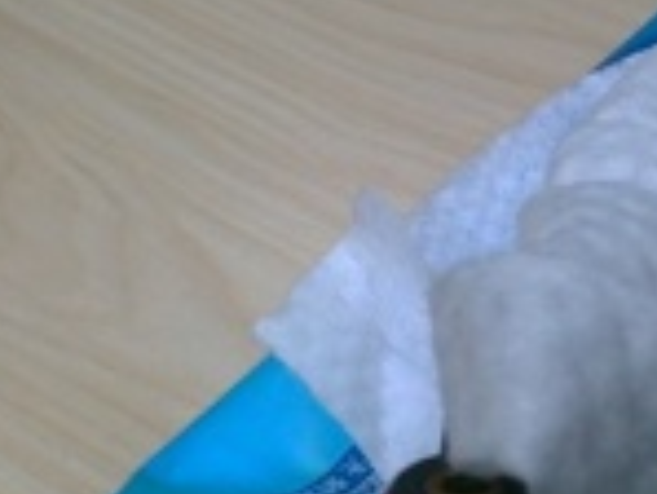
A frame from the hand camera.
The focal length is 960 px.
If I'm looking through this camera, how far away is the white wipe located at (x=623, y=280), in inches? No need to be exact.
~3in.
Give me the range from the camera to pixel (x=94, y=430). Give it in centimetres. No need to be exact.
~20cm.
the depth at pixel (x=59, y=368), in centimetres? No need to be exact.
~21cm.
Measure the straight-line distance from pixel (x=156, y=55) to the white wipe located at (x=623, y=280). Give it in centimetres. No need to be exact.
~22cm.
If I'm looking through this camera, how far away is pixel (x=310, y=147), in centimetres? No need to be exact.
~24cm.
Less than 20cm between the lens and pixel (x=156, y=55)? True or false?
False.
